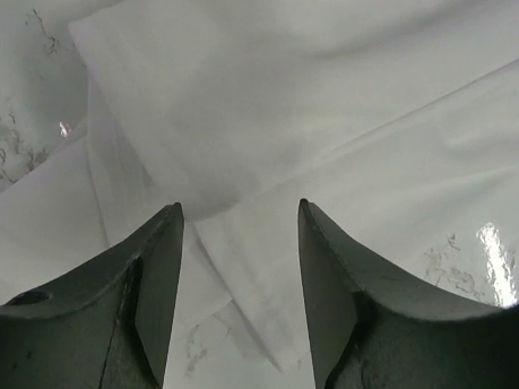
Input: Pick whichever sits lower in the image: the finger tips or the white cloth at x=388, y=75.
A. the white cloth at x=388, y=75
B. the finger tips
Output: B
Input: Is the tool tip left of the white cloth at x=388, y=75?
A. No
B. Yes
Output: B
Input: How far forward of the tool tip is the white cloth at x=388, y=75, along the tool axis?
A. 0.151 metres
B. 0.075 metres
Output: B
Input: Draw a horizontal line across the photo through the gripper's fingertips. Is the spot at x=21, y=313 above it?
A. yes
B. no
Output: B
